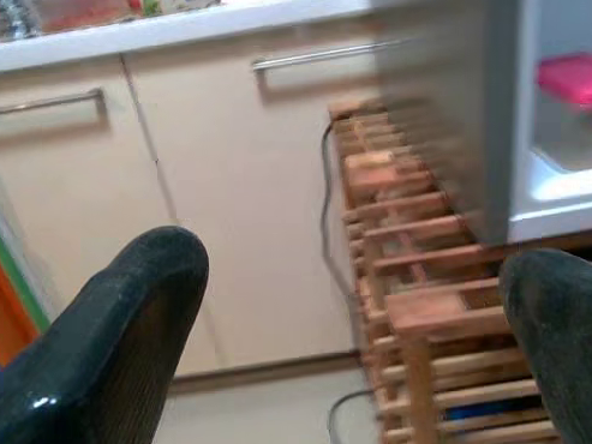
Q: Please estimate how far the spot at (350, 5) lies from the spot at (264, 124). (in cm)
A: Looks like 21.7 centimeters.
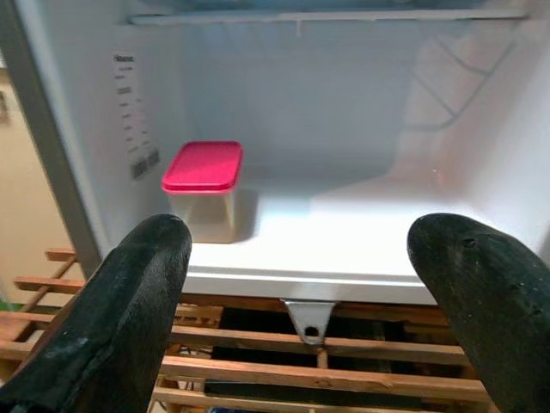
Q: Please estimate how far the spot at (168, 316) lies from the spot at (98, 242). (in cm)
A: Looks like 24.4 centimeters.
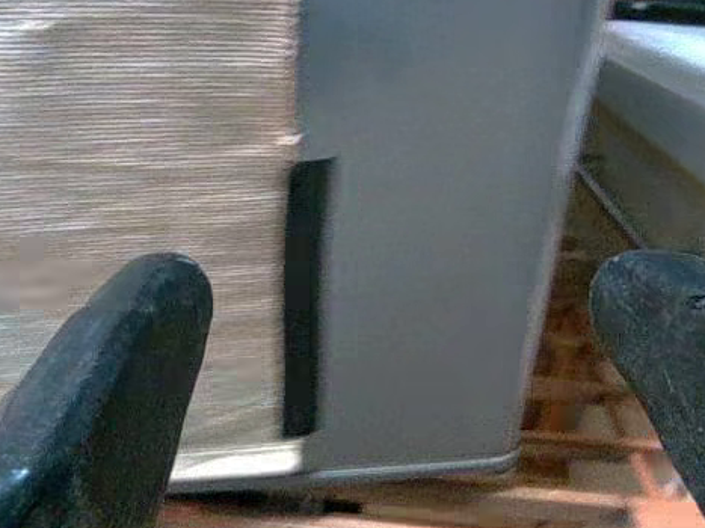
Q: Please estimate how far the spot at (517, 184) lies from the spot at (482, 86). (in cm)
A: Looks like 3.7 centimeters.
